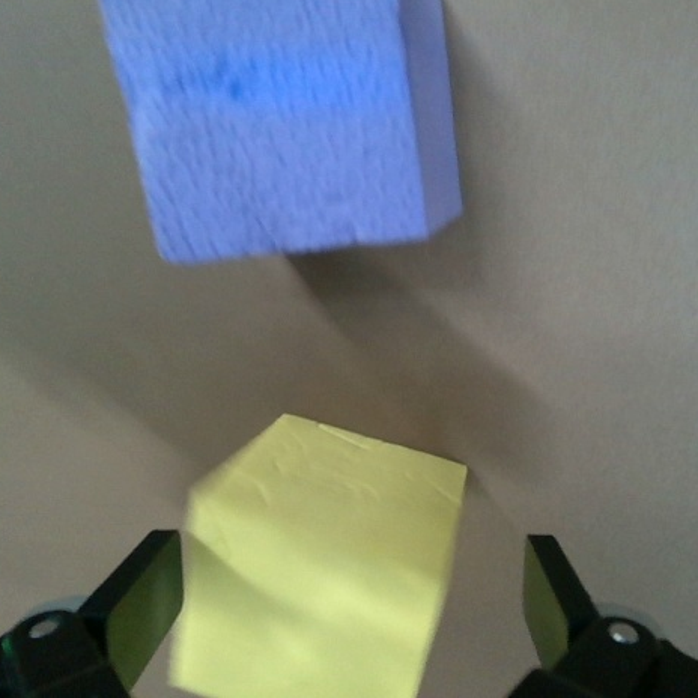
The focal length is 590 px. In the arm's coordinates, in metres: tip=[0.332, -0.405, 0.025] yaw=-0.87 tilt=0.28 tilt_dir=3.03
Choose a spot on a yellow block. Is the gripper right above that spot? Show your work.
Yellow block: pixel (321, 536)
Where the gripper would land: (354, 563)
Offset right in the picture ~ -0.002 m
Offset up in the picture ~ 0.023 m
Picture right, in the arm's axes = (cos(yaw), sin(yaw)) = (cos(-0.87), sin(-0.87)) = (0.645, -0.764)
Picture up, in the arm's axes = (-sin(yaw), cos(yaw)) = (0.764, 0.645)
Move = offset right * picture right + offset up * picture up = -0.002 * (0.645, -0.764) + 0.023 * (0.764, 0.645) = (0.016, 0.016) m
Goal = tip + move = (0.332, -0.405) + (0.016, 0.016) = (0.348, -0.389) m
Length of the move = sqrt(0.016**2 + 0.016**2) = 0.023 m
Lined up (within 0.02 m)? 0.023 >= 0.02, so no
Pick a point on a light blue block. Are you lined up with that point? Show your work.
Light blue block: pixel (291, 112)
Where the gripper would land: (354, 563)
Offset right in the picture ~ 0.000 m
Offset up in the picture ~ 0.116 m
Picture right, in the arm's axes = (cos(yaw), sin(yaw)) = (cos(-0.87), sin(-0.87)) = (0.645, -0.764)
Picture up, in the arm's axes = (-sin(yaw), cos(yaw)) = (0.764, 0.645)
Move = offset right * picture right + offset up * picture up = 0.000 * (0.645, -0.764) + 0.116 * (0.764, 0.645) = (0.089, 0.075) m
Goal = tip + move = (0.332, -0.405) + (0.089, 0.075) = (0.421, -0.330) m
Length of the move = sqrt(0.089**2 + 0.075**2) = 0.116 m
Lined up (within 0.02 m)? 0.116 >= 0.02, so no
